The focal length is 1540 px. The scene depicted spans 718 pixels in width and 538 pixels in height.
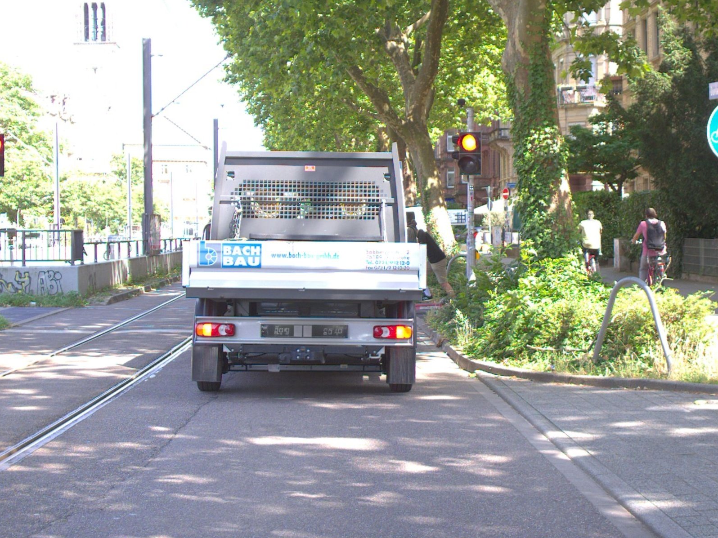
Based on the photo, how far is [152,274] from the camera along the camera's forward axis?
40795 millimetres

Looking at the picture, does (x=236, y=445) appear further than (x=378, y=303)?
No

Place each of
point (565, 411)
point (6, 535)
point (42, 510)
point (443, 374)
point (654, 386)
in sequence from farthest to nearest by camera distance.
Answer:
1. point (443, 374)
2. point (654, 386)
3. point (565, 411)
4. point (42, 510)
5. point (6, 535)

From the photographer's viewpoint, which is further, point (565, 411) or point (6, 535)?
point (565, 411)

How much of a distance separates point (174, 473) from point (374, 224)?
6.20 metres

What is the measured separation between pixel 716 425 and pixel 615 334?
11.2ft

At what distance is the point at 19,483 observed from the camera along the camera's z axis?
30.4ft

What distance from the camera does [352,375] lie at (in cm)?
1417

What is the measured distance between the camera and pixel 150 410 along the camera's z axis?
1291 cm

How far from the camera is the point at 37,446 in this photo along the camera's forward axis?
10902mm

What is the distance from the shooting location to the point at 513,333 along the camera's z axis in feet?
55.0

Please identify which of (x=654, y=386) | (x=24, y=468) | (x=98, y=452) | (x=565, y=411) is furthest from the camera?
(x=654, y=386)

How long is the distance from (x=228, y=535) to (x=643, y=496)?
8.30 ft

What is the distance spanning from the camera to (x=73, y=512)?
8.42 metres

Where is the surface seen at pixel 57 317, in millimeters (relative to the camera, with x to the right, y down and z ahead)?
(-5140, 822, 26273)

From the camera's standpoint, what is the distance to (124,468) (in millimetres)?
9921

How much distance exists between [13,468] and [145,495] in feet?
4.14

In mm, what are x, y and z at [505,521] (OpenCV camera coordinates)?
(775, 1331, 8173)

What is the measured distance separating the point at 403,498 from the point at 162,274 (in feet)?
114

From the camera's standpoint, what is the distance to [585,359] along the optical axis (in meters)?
15.4

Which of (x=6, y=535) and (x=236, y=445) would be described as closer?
(x=6, y=535)

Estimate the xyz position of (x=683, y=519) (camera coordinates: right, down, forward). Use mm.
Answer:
(1716, 1318, 8173)

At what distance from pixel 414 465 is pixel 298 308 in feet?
11.9
